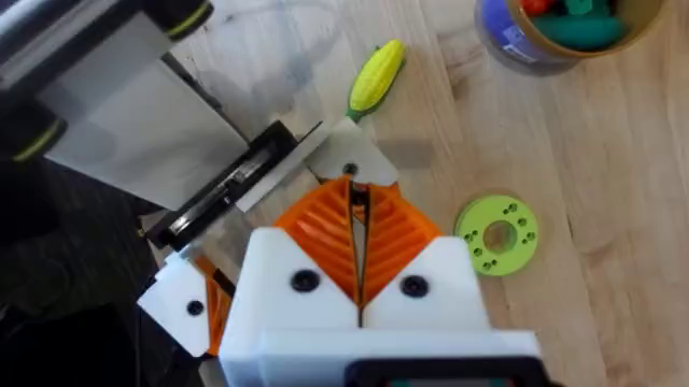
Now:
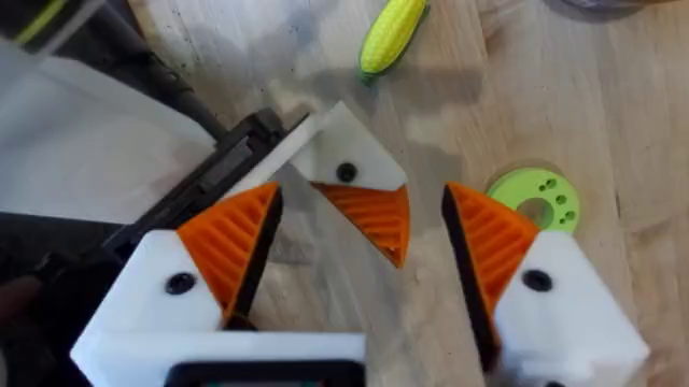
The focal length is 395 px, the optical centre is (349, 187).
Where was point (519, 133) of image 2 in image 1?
[483, 165]
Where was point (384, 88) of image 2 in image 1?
[369, 124]
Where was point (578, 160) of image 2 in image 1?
[534, 189]
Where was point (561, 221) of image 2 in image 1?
[523, 242]
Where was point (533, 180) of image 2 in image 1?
[497, 204]
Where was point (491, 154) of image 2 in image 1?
[461, 183]
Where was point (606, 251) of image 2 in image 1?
[564, 270]
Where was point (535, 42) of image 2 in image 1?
[492, 90]
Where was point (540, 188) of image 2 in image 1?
[504, 212]
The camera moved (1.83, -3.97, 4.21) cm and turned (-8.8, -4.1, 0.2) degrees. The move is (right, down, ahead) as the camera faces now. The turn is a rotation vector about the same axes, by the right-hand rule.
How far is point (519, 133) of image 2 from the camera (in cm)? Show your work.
Same point in image 1: (483, 165)
Lens distortion: small
Without the rotation = (483, 165) rotated by (8.8, 4.1, -0.2) degrees = (518, 101)
Disparity in y = 101 - 133 = -32 px
Pixels from centre = 101 - 187 = -86 px
Depth = (focal length * move down - pixels from centre * move ahead) / disparity = (395 * (-3.97) - (-86) * 4.21) / (-32) = (-1568.15 - (-362.06)) / (-32) = -1206.09 / (-32) = 37.7 cm
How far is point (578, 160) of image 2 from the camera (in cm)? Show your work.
Same point in image 1: (534, 189)
Lens distortion: small
Without the rotation = (534, 189) rotated by (8.8, 4.1, -0.2) degrees = (572, 126)
Disparity in y = 126 - 160 = -34 px
Pixels from centre = 126 - 187 = -61 px
Depth = (focal length * move down - pixels from centre * move ahead) / disparity = (395 * (-3.97) - (-61) * 4.21) / (-34) = (-1568.15 - (-256.81)) / (-34) = -1311.34 / (-34) = 38.6 cm
